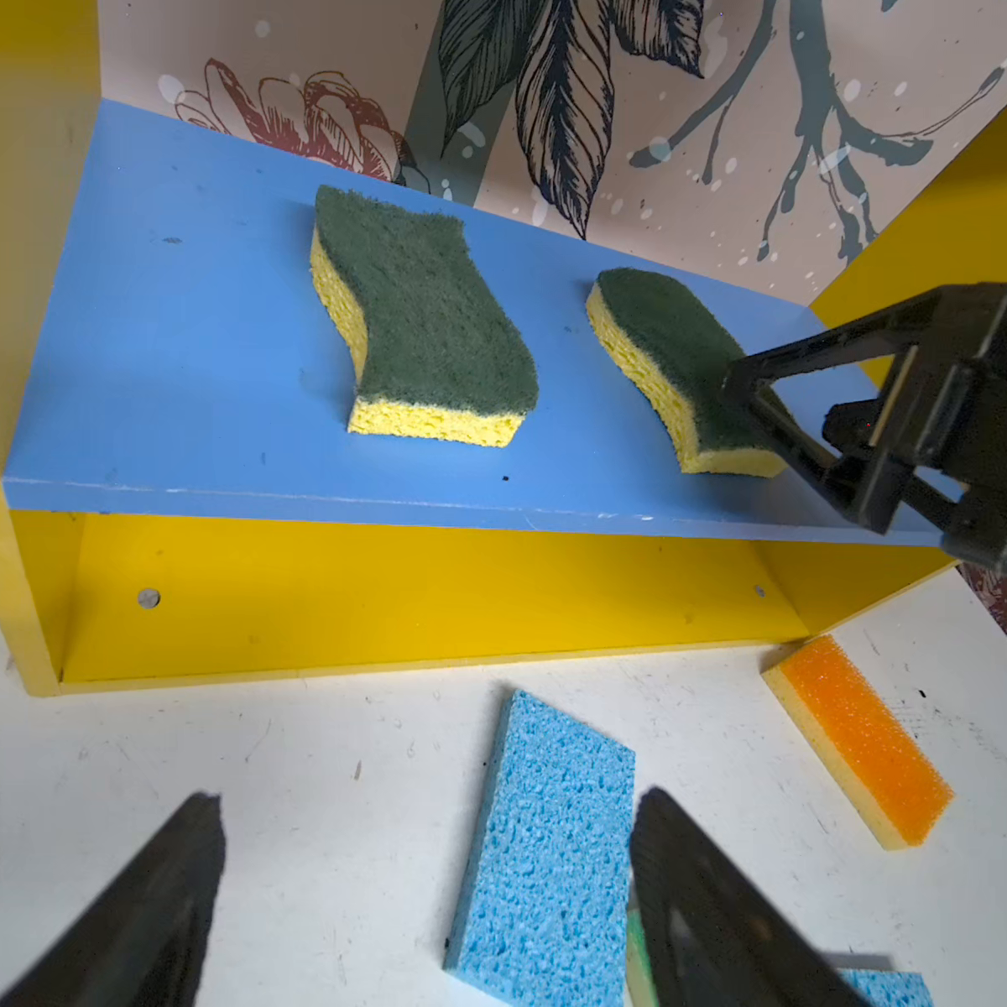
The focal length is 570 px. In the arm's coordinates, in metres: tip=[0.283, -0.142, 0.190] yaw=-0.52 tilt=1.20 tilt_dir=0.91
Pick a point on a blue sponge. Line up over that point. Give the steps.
Blue sponge: at (541, 914)
Going straight down, the gripper lands at: (253, 932)
Error right in the image ≈ 0.121 m
Error up in the image ≈ 0.008 m
Image right, in the arm's axes = (cos(yaw), sin(yaw)) = (cos(-0.52), sin(-0.52)) = (0.868, -0.497)
Image up, in the arm's axes = (-sin(yaw), cos(yaw)) = (0.497, 0.868)
Move = error right · image right + error up · image up = 0.121 · (0.868, -0.497) + 0.008 · (0.497, 0.868) = (0.109, -0.053) m
Goal = tip + move = (0.283, -0.142) + (0.109, -0.053) = (0.392, -0.195) m
Length of the move = √(0.109² + (-0.053)²) = 0.121 m
Lined up before the move (within 0.02 m)? 0.121 ≥ 0.02, so no
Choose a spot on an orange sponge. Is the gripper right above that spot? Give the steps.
Orange sponge: at (877, 764)
Going straight down, the gripper lands at: (253, 932)
Error right in the image ≈ 0.379 m
Error up in the image ≈ 0.090 m
Image right, in the arm's axes = (cos(yaw), sin(yaw)) = (cos(-0.52), sin(-0.52)) = (0.868, -0.497)
Image up, in the arm's axes = (-sin(yaw), cos(yaw)) = (0.497, 0.868)
Move = error right · image right + error up · image up = 0.379 · (0.868, -0.497) + 0.090 · (0.497, 0.868) = (0.374, -0.110) m
Goal = tip + move = (0.283, -0.142) + (0.374, -0.110) = (0.657, -0.252) m
Length of the move = √(0.374² + (-0.110)²) = 0.390 m
Lined up (within 0.02 m)? 0.390 ≥ 0.02, so no
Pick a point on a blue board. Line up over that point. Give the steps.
Blue board: at (189, 396)
Going straight down, the gripper lands at: (253, 932)
Error right in the image ≈ -0.062 m
Error up in the image ≈ 0.113 m
Image right, in the arm's axes = (cos(yaw), sin(yaw)) = (cos(-0.52), sin(-0.52)) = (0.868, -0.497)
Image up, in the arm's axes = (-sin(yaw), cos(yaw)) = (0.497, 0.868)
Move = error right · image right + error up · image up = -0.062 · (0.868, -0.497) + 0.113 · (0.497, 0.868) = (0.002, 0.129) m
Goal = tip + move = (0.283, -0.142) + (0.002, 0.129) = (0.285, -0.013) m
Length of the move = √(0.002² + 0.129²) = 0.129 m
Lined up before the move (within 0.02 m)? 0.129 ≥ 0.02, so no
